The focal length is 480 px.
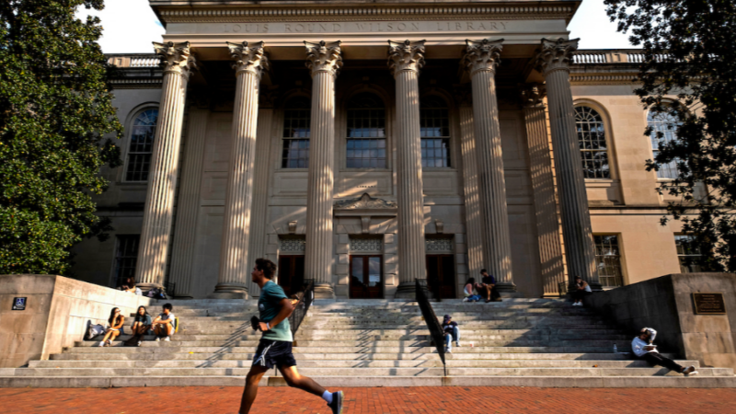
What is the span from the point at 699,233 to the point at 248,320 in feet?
42.7

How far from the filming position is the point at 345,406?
21.8 feet

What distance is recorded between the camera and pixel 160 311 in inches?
551

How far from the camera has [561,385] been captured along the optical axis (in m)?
8.53

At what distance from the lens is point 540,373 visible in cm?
912

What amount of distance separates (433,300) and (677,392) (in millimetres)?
7579

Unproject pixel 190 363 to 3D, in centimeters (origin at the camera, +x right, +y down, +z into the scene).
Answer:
(-355, 315, 962)

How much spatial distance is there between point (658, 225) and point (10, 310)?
2303 centimetres

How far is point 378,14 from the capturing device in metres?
19.2

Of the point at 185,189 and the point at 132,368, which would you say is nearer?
the point at 132,368

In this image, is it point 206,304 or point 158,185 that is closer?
point 206,304

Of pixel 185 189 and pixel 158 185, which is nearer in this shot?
pixel 158 185

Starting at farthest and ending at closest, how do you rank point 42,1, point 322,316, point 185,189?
point 185,189
point 42,1
point 322,316

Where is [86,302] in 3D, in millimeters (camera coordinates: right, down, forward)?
(-6854, 2322, 11688)

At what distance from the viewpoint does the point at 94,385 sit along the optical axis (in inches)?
335

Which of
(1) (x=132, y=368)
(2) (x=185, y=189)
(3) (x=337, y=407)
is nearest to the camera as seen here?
(3) (x=337, y=407)

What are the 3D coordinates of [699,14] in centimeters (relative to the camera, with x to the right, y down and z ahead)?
(927, -538, 1339)

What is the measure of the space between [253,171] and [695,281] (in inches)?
584

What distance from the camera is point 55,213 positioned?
1557 cm

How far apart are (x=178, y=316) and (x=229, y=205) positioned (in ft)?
15.8

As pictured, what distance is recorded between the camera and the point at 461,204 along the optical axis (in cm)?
2073

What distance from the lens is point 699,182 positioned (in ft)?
71.8

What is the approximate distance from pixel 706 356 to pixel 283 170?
641 inches
